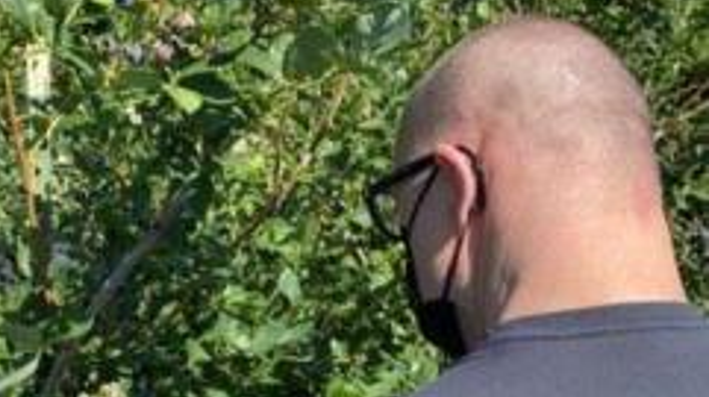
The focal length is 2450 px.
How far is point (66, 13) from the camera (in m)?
1.781
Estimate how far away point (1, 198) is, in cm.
209.5
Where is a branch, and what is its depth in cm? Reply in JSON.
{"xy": [77, 342], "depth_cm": 185.1}
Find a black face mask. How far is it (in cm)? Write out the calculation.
Pixel: (436, 310)
Edges: (407, 239), (454, 357)
Apparent size = √((454 − 407)² + (357 − 239)²) = 127 px
True size ≈ 8.8 cm
Depth = focal length × true size / apparent size = 2450 × 8.8 / 127 = 169.8 cm
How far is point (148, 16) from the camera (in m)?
1.838
